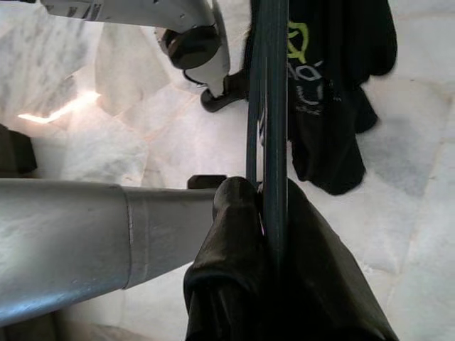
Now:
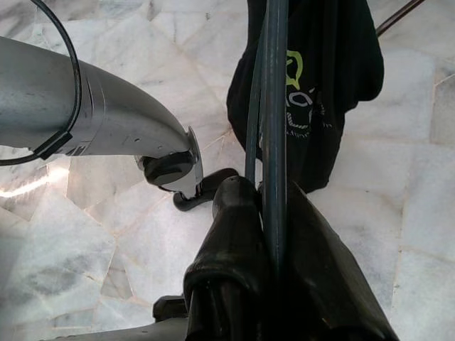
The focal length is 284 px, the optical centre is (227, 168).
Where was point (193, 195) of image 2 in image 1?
[221, 93]
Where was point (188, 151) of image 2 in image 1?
[213, 26]
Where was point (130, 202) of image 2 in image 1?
[158, 107]
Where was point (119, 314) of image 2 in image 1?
hidden
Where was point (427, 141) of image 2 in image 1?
out of view
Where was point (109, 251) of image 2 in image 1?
[143, 154]
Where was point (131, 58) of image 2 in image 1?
out of view
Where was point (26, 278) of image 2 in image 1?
[74, 180]
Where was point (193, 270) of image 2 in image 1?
on the gripper
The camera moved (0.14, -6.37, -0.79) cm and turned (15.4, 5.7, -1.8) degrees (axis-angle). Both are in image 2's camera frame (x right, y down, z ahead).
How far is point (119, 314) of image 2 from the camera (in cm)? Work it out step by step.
Match in image 1: hidden, so can't triangulate
Depth by eye ≈ 72.2 cm
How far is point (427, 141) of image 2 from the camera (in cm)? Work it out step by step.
Match in image 1: out of view, so can't triangulate
Depth by eye ≈ 70.8 cm
